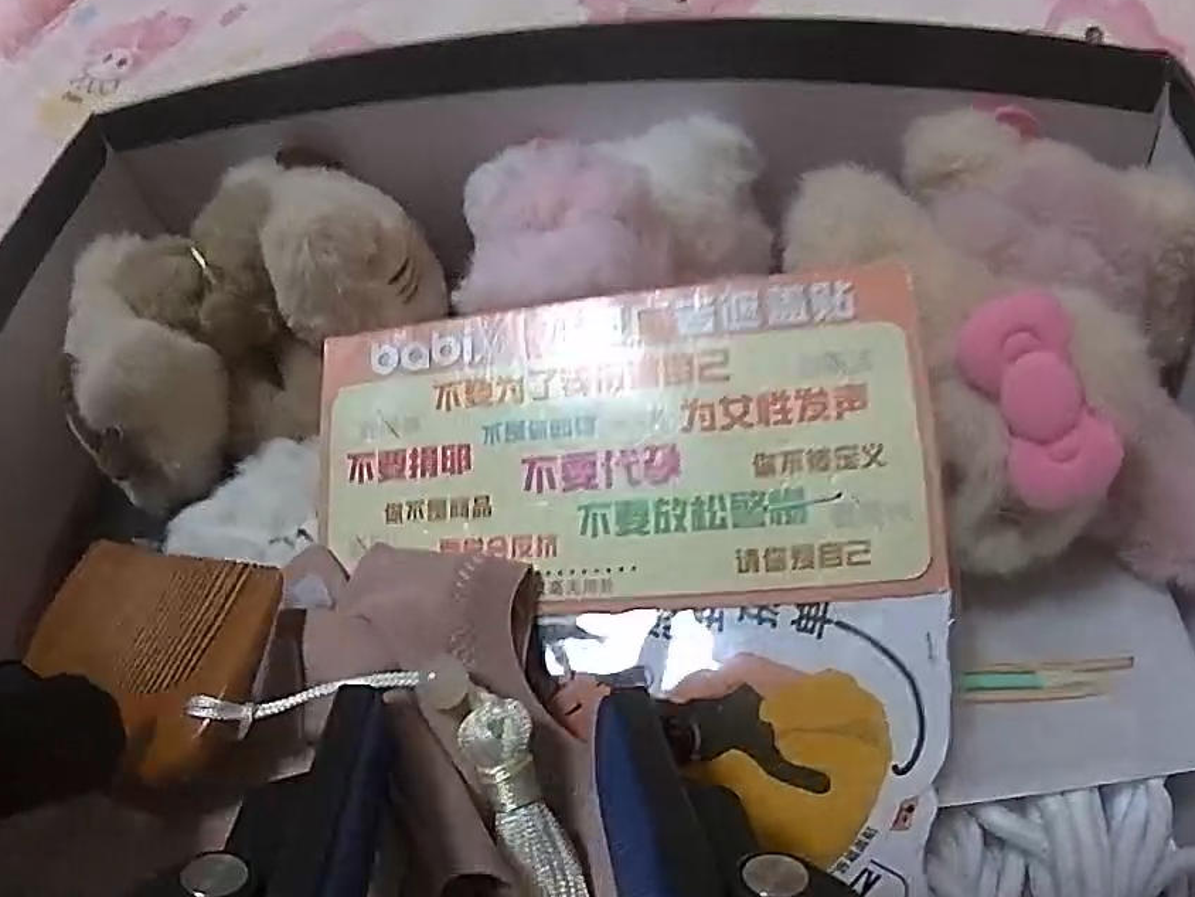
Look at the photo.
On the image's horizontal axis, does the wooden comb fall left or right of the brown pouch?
Left
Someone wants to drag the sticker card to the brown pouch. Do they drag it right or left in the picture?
Left
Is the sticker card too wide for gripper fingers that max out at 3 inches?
No
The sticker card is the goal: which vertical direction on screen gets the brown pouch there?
Up
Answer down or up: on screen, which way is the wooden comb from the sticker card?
Down
